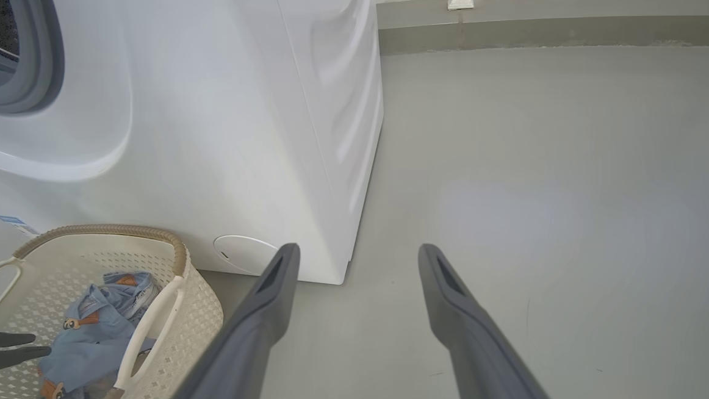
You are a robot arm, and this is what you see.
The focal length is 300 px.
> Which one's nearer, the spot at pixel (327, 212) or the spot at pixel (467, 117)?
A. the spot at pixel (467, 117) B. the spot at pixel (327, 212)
B
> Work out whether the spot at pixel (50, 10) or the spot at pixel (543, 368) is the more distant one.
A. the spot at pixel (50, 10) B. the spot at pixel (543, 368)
B
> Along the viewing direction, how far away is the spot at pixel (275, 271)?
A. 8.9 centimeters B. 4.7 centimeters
A
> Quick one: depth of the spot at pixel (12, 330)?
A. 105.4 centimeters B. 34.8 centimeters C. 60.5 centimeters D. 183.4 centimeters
B
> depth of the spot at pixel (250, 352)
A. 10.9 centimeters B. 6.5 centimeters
B
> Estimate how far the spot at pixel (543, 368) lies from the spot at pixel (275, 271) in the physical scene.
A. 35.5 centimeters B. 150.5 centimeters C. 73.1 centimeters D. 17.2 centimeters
A
